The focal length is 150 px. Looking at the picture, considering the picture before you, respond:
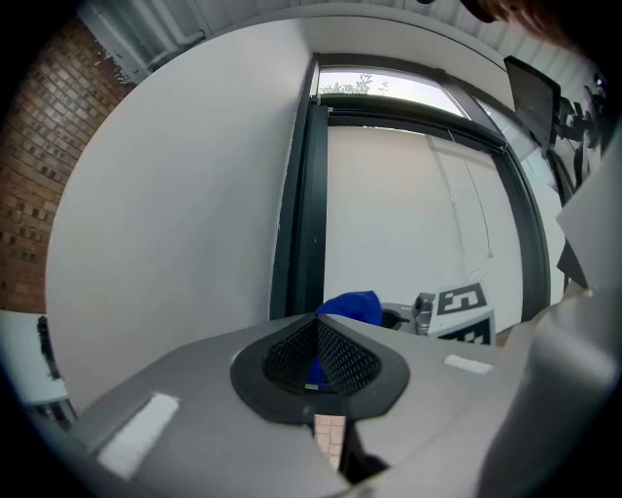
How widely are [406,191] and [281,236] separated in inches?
14.74

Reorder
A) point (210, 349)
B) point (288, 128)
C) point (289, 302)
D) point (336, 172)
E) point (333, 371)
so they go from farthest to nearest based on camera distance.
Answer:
point (336, 172) > point (288, 128) > point (289, 302) > point (333, 371) > point (210, 349)

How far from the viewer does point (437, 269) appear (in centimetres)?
31.0

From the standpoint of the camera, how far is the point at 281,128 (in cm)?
30.2

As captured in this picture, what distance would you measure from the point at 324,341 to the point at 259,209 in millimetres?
232

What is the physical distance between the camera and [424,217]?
0.345m

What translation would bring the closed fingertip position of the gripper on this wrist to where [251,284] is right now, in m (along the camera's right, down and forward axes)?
(-0.112, 0.014, 0.126)

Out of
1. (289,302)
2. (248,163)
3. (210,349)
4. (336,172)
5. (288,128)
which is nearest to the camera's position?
(210,349)

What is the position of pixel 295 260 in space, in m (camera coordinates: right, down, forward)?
(-0.031, 0.029, 0.282)

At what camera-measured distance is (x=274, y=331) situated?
81mm

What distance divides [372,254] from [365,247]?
0.078 feet

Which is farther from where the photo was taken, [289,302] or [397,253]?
[397,253]

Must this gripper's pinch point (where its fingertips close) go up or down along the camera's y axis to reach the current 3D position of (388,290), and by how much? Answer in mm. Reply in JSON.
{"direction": "down", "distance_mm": 55}

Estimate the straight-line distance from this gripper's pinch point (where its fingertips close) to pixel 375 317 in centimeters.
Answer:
8.2

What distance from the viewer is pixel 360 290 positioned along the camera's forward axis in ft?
1.080

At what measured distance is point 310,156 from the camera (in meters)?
0.334

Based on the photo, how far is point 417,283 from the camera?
31.2 cm

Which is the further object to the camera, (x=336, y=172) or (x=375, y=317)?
(x=336, y=172)

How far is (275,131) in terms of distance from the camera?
0.279m

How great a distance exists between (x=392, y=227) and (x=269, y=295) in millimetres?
337

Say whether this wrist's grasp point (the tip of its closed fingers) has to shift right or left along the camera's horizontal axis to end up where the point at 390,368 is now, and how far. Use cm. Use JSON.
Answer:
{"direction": "right", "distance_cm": 2.4}

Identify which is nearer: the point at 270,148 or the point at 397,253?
the point at 270,148

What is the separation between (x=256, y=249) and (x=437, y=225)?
1.524ft

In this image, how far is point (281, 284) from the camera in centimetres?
26.5

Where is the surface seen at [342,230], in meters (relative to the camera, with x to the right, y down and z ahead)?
(0.078, -0.039, 0.367)

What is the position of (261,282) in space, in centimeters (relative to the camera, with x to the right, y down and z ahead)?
(-9.4, 7.1, 26.4)

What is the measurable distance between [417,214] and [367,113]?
1.179 ft
